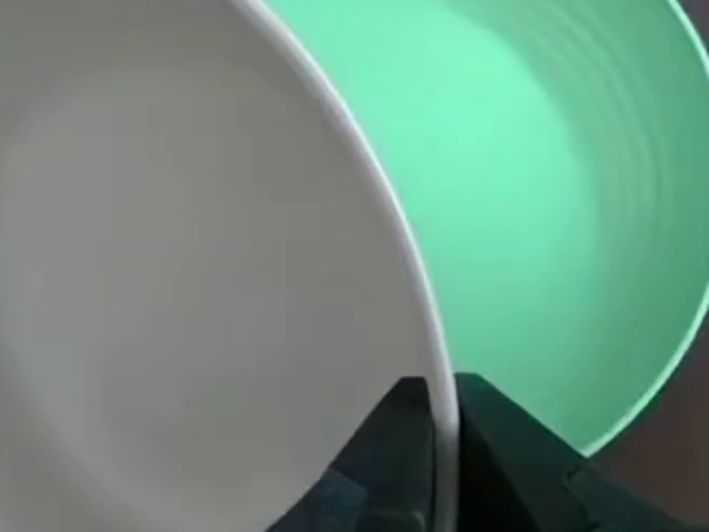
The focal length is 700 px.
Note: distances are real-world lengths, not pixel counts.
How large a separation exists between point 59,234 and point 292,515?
0.116 m

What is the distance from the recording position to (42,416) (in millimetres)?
170

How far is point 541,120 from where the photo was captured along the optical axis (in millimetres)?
286

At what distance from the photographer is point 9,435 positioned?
16.9cm

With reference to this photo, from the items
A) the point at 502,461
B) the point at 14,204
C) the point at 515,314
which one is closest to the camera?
the point at 502,461

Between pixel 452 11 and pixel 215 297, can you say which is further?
pixel 452 11

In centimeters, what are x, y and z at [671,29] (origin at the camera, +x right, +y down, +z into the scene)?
(11.7, -8.7, 25.5)

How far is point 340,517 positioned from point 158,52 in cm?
9.9

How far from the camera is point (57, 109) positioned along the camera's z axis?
0.147 m

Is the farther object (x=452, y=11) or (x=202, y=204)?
(x=452, y=11)

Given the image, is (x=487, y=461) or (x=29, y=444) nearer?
(x=487, y=461)

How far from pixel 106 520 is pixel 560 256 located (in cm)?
18.8

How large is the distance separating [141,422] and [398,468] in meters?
0.108

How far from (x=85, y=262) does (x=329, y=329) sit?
6.2 centimetres

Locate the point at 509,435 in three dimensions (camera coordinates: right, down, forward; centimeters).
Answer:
(1.8, 2.0, 8.0)

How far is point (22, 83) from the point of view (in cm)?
14.4

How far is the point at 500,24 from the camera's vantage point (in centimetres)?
28.9

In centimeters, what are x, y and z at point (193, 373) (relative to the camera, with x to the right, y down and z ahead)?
(-3.6, 2.4, 15.6)

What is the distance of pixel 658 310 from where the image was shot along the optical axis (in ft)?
0.796

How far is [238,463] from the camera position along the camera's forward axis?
0.506 feet

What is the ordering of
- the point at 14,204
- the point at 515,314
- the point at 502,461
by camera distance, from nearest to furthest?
1. the point at 502,461
2. the point at 14,204
3. the point at 515,314

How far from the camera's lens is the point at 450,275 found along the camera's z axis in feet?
0.914

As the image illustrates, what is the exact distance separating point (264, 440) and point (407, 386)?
6.1cm
